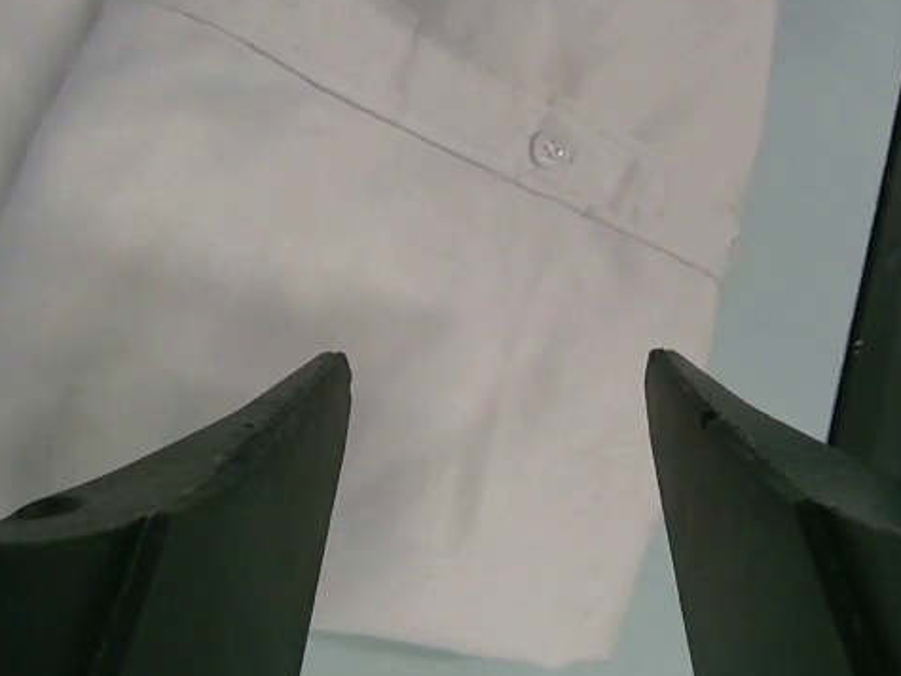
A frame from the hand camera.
For this frame, decide whether the end effector is aligned with the white cloth at column 279, row 171 to within 0.022m. -> No
What is the remaining forward travel for the fingers to reach the white cloth at column 279, row 171? -> 0.059m
